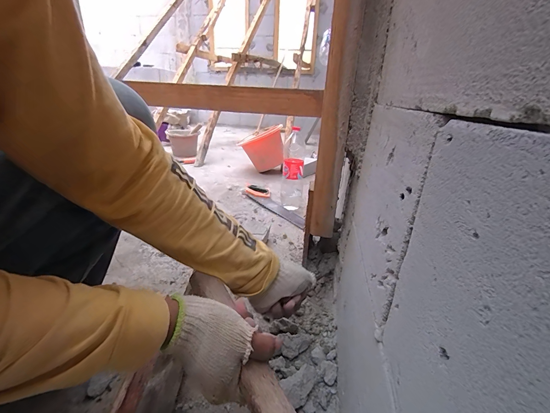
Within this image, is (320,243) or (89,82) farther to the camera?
(320,243)

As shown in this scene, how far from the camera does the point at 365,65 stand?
476 millimetres

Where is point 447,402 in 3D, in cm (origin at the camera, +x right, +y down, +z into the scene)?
(8.5, 9.6, 13.5)

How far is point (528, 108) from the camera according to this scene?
10.6 cm

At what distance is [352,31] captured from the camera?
464 millimetres

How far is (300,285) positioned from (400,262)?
22.4 centimetres

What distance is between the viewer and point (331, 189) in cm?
57.5

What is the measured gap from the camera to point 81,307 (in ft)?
0.729

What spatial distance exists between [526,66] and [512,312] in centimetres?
9.5

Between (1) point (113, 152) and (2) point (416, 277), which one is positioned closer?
(2) point (416, 277)

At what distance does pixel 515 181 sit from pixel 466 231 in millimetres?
39

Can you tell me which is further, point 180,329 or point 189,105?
point 189,105

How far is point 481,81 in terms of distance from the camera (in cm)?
14.0

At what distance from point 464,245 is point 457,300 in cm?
2.7

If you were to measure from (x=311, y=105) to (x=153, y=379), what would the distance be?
57.4 cm

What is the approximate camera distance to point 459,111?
0.161 m

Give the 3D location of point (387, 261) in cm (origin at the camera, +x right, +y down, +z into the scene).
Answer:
(10.9, 5.3, 26.5)

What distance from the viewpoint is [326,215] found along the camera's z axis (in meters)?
0.596

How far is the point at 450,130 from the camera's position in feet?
0.546

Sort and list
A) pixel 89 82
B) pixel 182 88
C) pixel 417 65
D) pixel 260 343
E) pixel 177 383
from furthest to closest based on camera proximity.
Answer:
1. pixel 182 88
2. pixel 177 383
3. pixel 260 343
4. pixel 417 65
5. pixel 89 82

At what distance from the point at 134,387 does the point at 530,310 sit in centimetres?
47.7

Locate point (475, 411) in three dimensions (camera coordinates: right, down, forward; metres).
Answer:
(0.083, 0.084, 0.112)

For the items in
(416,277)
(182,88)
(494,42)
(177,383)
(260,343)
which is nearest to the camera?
(494,42)
